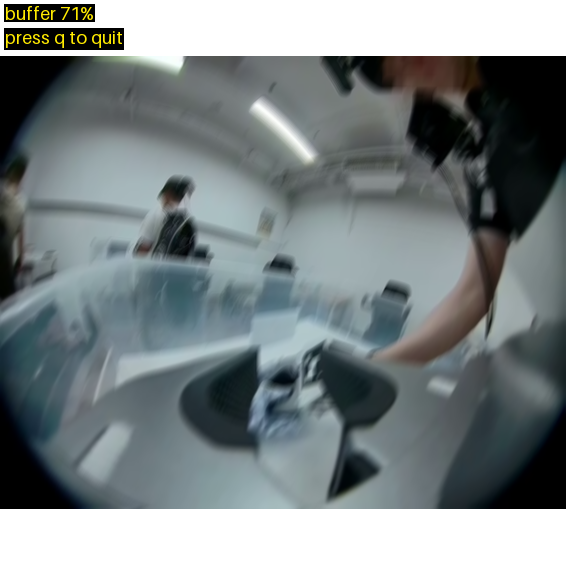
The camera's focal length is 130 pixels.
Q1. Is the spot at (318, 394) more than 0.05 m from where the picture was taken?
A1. Yes.

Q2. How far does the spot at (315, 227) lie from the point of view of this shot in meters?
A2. About 2.97 m from the camera.

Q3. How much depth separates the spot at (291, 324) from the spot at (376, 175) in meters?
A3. That's about 1.16 m.

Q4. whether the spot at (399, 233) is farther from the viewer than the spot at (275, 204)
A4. No.

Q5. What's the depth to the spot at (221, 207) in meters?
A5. 2.23 m from the camera.

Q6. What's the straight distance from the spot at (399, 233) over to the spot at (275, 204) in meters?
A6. They're about 2.81 m apart.

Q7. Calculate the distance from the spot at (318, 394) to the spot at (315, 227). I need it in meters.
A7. Roughly 3.26 m.

